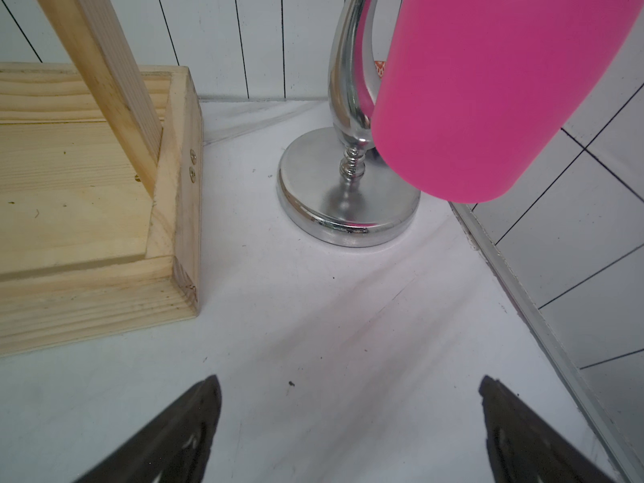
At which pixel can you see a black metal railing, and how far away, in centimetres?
I'd need a view that shows the black metal railing, and this one doesn't.
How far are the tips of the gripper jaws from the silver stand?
Approx. 16.9 centimeters
